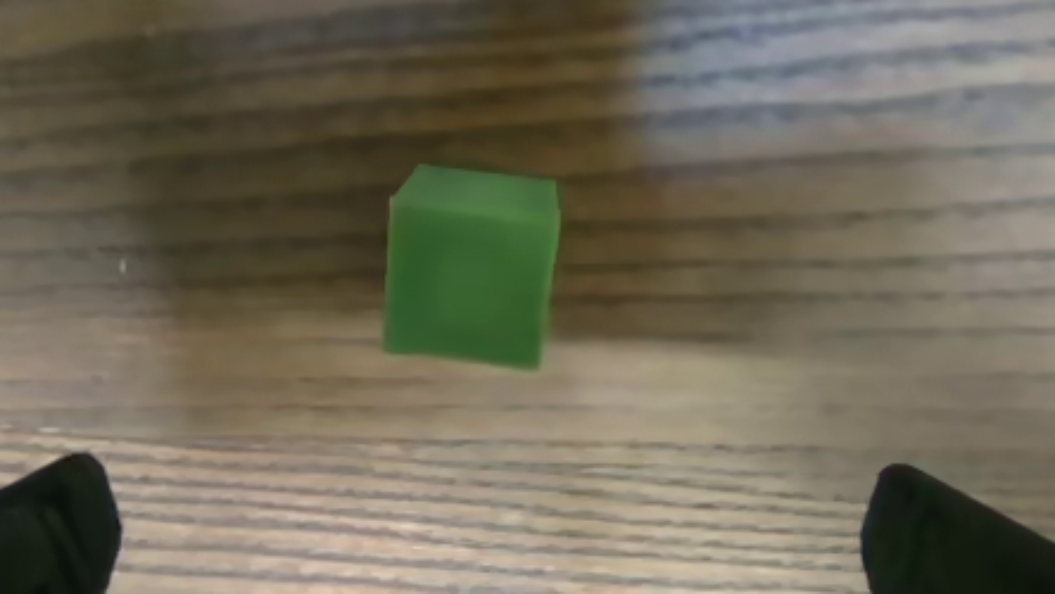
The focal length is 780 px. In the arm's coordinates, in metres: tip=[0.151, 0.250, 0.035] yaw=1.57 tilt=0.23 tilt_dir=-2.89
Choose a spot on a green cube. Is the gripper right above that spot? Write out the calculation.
Green cube: pixel (471, 267)
Where the gripper would land: (507, 342)
Gap right in the image ≈ -0.005 m
Gap up in the image ≈ 0.023 m
Image right, in the arm's axes = (cos(yaw), sin(yaw)) = (cos(1.57), sin(1.57)) = (0.001, 1.000)
Image up, in the arm's axes = (-sin(yaw), cos(yaw)) = (-1.000, 0.001)
Move = gap right × image right + gap up × image up = -0.005 × (0.001, 1.000) + 0.023 × (-1.000, 0.001) = (-0.023, -0.005) m
Target = tip + move = (0.151, 0.250) + (-0.023, -0.005) = (0.128, 0.245) m
Length of the move = √((-0.023)² + (-0.005)²) = 0.024 m
Lined up (within 0.02 m)? 0.024 ≥ 0.02, so no
